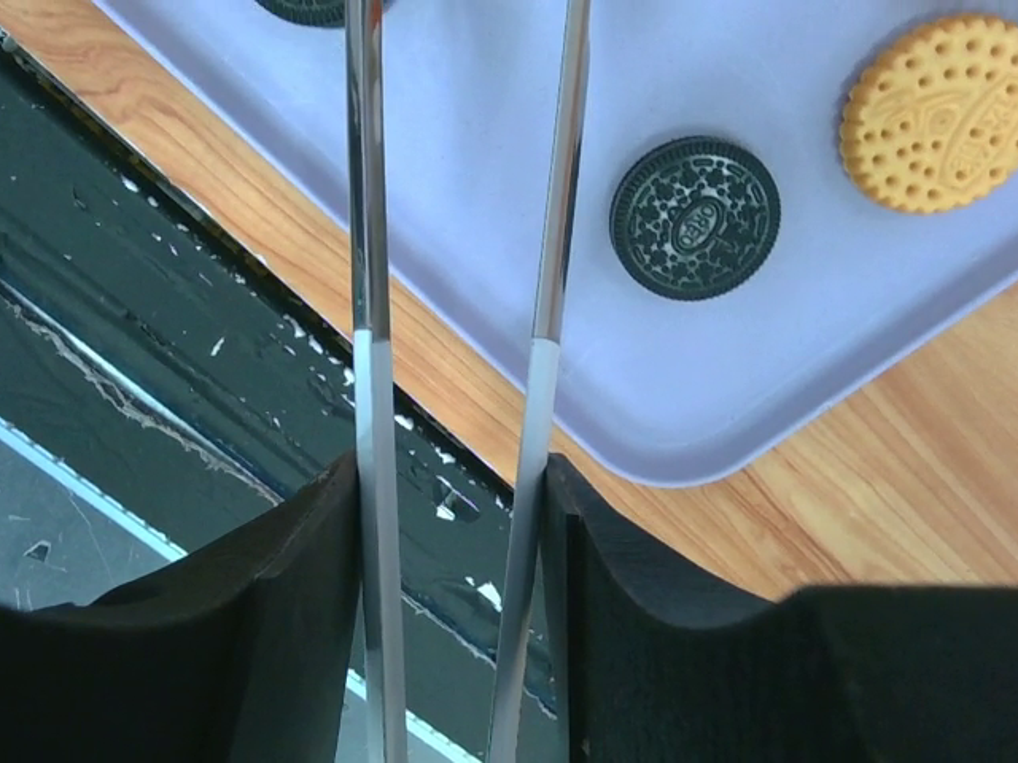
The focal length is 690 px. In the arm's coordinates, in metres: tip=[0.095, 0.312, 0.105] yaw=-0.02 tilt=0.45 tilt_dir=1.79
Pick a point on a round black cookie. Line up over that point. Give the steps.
Round black cookie: pixel (697, 197)
Going straight down, the gripper lands at: (492, 337)
Error right in the picture: about 0.057 m
Error up in the picture: about 0.047 m
Picture right, in the arm's axes = (cos(yaw), sin(yaw)) = (cos(-0.02), sin(-0.02)) = (1.000, -0.020)
Picture up, in the arm's axes = (-sin(yaw), cos(yaw)) = (0.020, 1.000)
Move = error right * picture right + error up * picture up = 0.057 * (1.000, -0.020) + 0.047 * (0.020, 1.000) = (0.058, 0.046) m
New position = tip + move = (0.095, 0.312) + (0.058, 0.046) = (0.153, 0.358) m
Length of the move = sqrt(0.058^2 + 0.046^2) = 0.074 m
Lined up to begin with (within 0.02 m)? 0.074 >= 0.02, so no
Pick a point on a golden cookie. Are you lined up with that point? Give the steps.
Golden cookie: pixel (950, 96)
Going straight down, the gripper lands at: (492, 337)
Error right in the picture: about 0.117 m
Error up in the picture: about 0.074 m
Picture right, in the arm's axes = (cos(yaw), sin(yaw)) = (cos(-0.02), sin(-0.02)) = (1.000, -0.020)
Picture up, in the arm's axes = (-sin(yaw), cos(yaw)) = (0.020, 1.000)
Move = error right * picture right + error up * picture up = 0.117 * (1.000, -0.020) + 0.074 * (0.020, 1.000) = (0.118, 0.072) m
New position = tip + move = (0.095, 0.312) + (0.118, 0.072) = (0.213, 0.384) m
Length of the move = sqrt(0.118^2 + 0.072^2) = 0.138 m
Lined up (within 0.02 m)? 0.138 >= 0.02, so no
